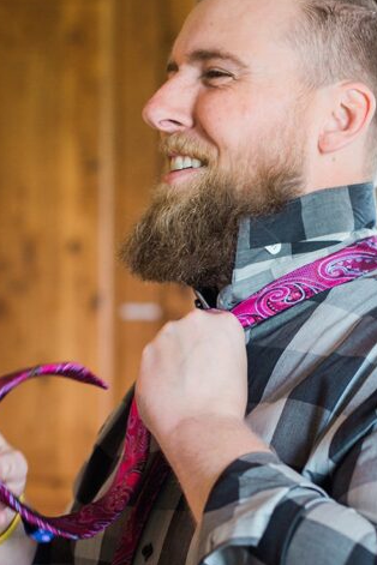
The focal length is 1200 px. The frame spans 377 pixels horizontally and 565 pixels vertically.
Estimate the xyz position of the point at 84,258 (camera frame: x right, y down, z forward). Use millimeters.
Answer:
(-288, -66, 3361)

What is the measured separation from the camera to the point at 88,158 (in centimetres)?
338

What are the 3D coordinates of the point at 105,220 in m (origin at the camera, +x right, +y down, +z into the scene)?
(-0.23, -0.17, 3.36)

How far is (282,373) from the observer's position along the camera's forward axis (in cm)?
112

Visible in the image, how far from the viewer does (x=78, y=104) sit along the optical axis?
3.39 metres

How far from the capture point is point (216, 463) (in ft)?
3.06

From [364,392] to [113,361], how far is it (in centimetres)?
236

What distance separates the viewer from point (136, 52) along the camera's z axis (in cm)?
337

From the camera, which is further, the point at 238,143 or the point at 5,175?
the point at 5,175

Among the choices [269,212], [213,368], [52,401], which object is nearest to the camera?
[213,368]

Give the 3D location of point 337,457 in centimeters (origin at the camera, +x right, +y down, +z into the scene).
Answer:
(12, 15, 100)

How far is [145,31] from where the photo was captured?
3380mm

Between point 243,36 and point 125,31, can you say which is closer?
point 243,36

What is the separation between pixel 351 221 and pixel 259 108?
147 millimetres

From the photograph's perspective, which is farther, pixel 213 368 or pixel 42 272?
pixel 42 272

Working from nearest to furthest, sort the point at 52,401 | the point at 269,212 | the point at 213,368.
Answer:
the point at 213,368
the point at 269,212
the point at 52,401

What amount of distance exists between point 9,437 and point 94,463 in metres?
2.04

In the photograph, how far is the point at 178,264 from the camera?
1.25 m

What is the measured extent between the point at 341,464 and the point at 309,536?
0.16 meters

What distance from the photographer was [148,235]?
1.26 meters

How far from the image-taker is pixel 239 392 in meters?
1.01

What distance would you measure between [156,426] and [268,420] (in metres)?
0.13

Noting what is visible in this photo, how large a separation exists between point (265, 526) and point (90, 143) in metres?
2.60
